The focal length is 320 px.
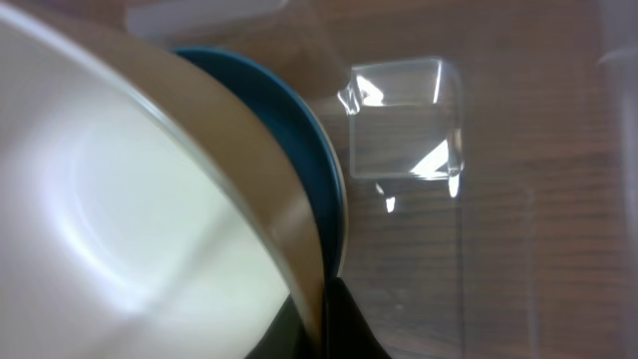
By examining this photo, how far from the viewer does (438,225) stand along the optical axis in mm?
207

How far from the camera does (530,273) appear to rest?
192 mm

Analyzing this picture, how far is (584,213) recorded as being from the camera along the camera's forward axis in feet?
0.61

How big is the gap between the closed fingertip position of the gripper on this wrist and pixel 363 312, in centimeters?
13.7

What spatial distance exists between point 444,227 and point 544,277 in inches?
2.47

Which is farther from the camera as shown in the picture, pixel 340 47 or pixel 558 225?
pixel 340 47

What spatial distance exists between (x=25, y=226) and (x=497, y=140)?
0.829 feet

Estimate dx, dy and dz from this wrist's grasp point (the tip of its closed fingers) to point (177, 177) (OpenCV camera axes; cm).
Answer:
(-5.6, -3.5, 3.8)

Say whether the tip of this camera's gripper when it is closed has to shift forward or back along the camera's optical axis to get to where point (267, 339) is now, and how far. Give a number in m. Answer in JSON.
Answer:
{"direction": "back", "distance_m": 0.035}

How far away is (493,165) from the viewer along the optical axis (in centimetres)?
20.2

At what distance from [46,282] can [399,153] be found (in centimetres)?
20.2

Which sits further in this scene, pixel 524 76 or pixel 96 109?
pixel 524 76

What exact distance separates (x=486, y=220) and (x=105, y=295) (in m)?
0.22

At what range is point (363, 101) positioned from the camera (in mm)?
226

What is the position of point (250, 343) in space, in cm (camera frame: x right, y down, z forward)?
(-3.0, 7.7, 14.9)

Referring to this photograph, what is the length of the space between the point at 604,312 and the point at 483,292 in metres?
0.06

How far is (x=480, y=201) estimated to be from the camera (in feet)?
0.66

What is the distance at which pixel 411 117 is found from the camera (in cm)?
21.6

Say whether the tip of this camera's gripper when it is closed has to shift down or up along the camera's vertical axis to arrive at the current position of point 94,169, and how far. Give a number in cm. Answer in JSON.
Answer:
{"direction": "up", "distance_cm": 3.9}

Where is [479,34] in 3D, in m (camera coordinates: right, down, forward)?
(0.107, -0.093, 0.209)

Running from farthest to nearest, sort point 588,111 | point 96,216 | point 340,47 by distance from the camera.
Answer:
point 340,47 > point 588,111 > point 96,216

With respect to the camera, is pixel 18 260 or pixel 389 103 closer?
pixel 18 260

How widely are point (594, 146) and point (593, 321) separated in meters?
0.10

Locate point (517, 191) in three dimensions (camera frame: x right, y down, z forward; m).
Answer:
(0.124, 0.008, 0.197)

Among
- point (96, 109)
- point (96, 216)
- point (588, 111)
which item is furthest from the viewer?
point (588, 111)

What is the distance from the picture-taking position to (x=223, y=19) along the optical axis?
0.26 meters

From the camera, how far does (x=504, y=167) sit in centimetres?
20.0
